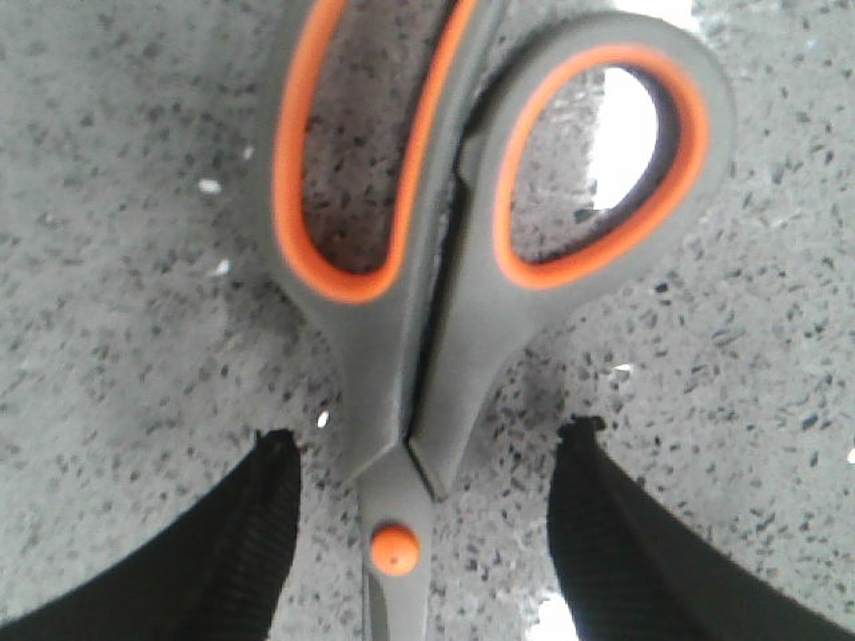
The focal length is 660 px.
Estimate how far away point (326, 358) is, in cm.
13.9
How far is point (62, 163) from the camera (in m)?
0.13
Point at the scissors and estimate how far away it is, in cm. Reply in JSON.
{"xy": [440, 335], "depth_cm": 12.6}
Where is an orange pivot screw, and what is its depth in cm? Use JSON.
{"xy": [393, 549], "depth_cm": 13.9}
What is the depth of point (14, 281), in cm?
13.8
